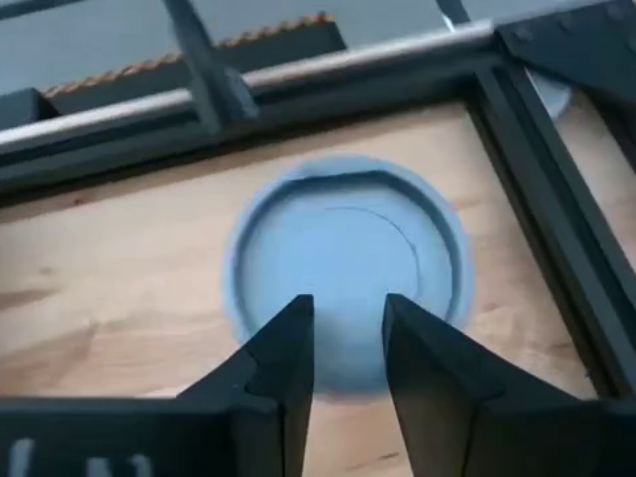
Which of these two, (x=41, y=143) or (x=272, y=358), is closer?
(x=272, y=358)

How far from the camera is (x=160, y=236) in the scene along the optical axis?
0.640 feet

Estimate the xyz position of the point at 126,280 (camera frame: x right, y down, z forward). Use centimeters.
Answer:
(-8.4, 1.8, 18.8)

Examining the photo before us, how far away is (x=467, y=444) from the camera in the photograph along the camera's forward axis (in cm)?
6.4

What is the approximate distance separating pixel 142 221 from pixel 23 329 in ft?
0.220

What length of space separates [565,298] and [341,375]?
10.4 centimetres

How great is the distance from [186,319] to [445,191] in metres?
0.127

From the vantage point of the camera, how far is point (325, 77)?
0.654 ft

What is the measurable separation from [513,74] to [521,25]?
2.4 centimetres

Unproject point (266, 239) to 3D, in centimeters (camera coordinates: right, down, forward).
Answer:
(-1.6, 0.0, 13.3)

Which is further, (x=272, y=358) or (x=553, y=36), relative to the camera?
(x=553, y=36)

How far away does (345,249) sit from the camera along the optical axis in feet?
0.427

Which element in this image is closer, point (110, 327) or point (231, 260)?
point (231, 260)

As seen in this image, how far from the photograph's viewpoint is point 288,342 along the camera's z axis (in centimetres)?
7.6

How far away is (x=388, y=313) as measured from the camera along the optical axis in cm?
10.3

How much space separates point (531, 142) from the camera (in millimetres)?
181

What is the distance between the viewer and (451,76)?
19.6 centimetres

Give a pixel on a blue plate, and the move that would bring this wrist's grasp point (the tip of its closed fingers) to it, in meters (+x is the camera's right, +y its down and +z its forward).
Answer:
(343, 252), offset (-0.001, -0.016, 0.021)
